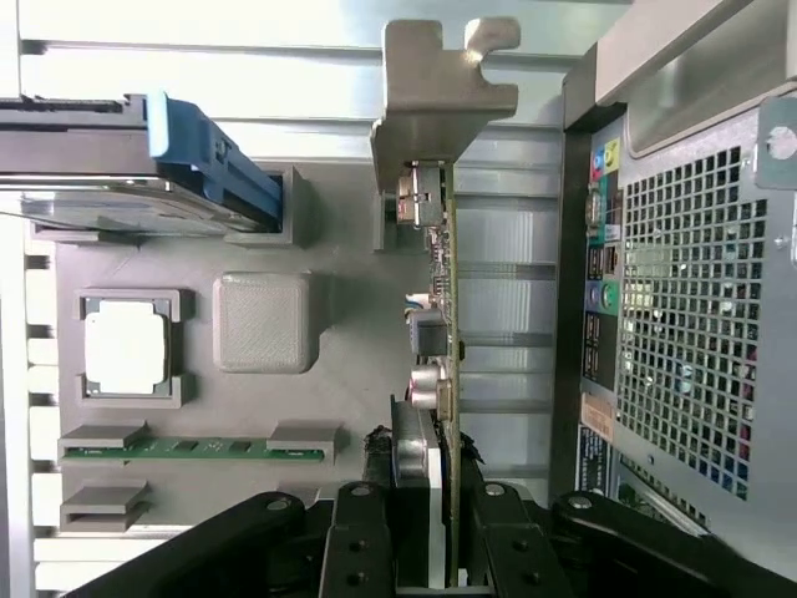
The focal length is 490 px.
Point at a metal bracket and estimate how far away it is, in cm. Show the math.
Position in the image: (441, 102)
Edges: (385, 105), (516, 105)
Size in the image = 516 - 385 = 131 px
Physical size: about 2.4 cm
Depth = focal length * physical size / size in the image = 490 * 2.4 / 131 = 9.0 cm
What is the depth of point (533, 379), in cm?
28.9
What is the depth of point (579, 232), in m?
0.268
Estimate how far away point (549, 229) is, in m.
0.285
